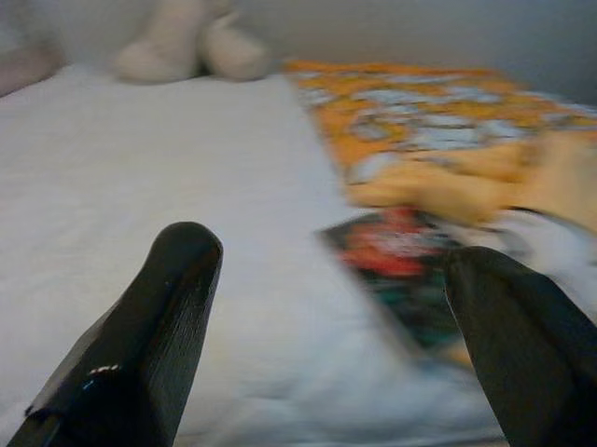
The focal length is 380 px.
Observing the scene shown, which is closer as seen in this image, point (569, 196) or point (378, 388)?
point (378, 388)

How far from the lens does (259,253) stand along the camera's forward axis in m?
0.441

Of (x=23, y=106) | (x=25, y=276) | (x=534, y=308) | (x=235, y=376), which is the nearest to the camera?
(x=534, y=308)

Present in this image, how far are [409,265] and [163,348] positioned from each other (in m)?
0.361

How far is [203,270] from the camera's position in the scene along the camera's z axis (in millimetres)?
85

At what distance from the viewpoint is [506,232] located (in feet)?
1.322

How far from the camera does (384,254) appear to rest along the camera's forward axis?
41.7 cm

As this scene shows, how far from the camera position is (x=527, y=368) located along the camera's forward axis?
0.070 metres

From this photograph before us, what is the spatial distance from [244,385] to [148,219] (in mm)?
270

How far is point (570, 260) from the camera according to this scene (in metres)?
0.360

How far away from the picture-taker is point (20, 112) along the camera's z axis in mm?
867

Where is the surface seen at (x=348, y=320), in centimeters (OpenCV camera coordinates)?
(4.4, 9.0, 36.2)

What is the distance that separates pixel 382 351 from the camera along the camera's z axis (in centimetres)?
34.2

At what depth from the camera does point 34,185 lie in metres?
0.565

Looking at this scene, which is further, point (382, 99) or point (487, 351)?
point (382, 99)

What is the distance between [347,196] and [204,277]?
1.575 feet

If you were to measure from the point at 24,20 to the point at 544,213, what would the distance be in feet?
4.686

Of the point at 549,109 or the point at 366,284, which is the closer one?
the point at 366,284

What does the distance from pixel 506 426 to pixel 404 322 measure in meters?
0.276

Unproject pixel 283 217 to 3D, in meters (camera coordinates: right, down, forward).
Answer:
(-0.025, -0.011, 0.508)

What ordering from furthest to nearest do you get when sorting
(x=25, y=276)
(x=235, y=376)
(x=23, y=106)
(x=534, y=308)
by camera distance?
1. (x=23, y=106)
2. (x=25, y=276)
3. (x=235, y=376)
4. (x=534, y=308)

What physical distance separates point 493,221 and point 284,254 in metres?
0.237

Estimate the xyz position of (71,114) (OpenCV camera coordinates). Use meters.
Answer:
(-0.523, -0.254, 0.860)
